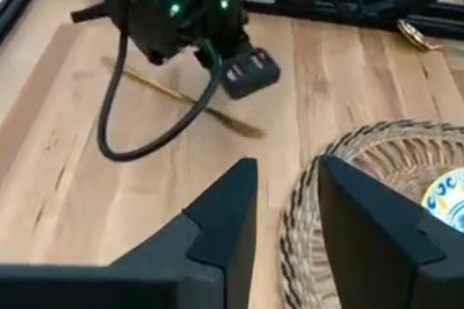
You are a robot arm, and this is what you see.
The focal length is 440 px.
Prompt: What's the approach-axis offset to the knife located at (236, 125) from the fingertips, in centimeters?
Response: 35.4 centimeters.

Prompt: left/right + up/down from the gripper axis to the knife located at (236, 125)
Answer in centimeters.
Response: The gripper should go 2.7 centimeters left and 13.3 centimeters down.

